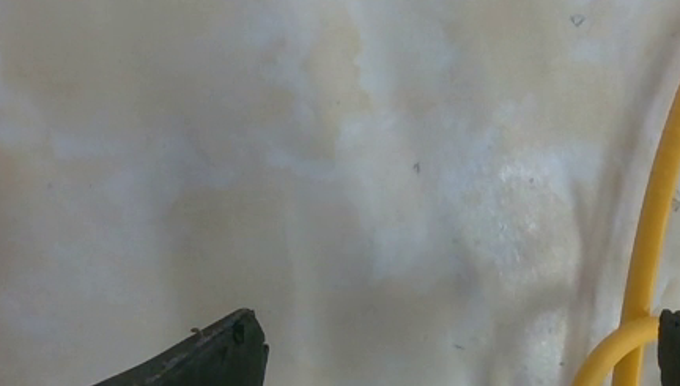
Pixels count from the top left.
What's the camera depth reading for the spot at pixel column 583, row 241? Use a full sentence. -> The z-distance from the camera to the spot at pixel column 583, row 241 is 0.191 m.
If I'm looking through this camera, how far away is the spot at pixel column 188, row 314? Use a full sentence. -> Measured from the camera, the spot at pixel column 188, row 314 is 0.175 m away.
Is the spot at pixel column 647, row 382 nearer to the point the photo was taken from than the spot at pixel column 51, row 40? -> Nope
How far is the spot at pixel column 365, row 93 from where the picture was taken? Use a full sentence. -> The range from the camera to the spot at pixel column 365, row 93 is 0.181 m.
